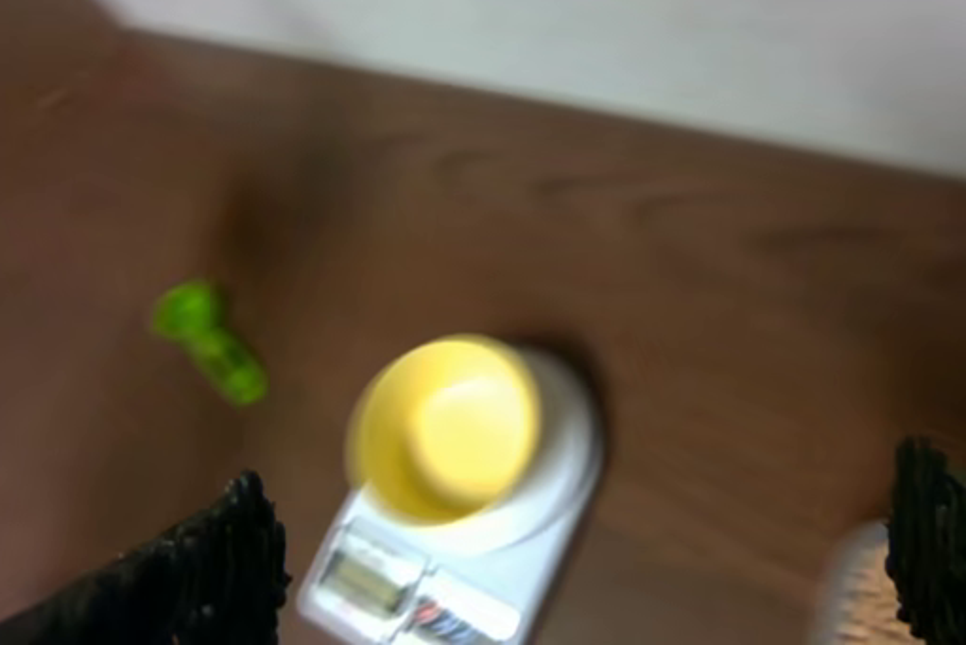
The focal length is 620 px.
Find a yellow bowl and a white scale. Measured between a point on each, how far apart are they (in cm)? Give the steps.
Yellow bowl: pixel (445, 424), depth ~ 43.0 cm
White scale: pixel (445, 585), depth ~ 40.0 cm
Offset across the image ~ 10.0 cm
Depth offset = 43.0 - 40.0 = 3.0 cm
Total distance = sqrt(offset across the image**2 + depth offset**2) = sqrt(10.0**2 + 3.0**2) = 10.4 cm
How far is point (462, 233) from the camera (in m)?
0.560
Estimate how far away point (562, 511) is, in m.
0.400
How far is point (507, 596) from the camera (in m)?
0.388
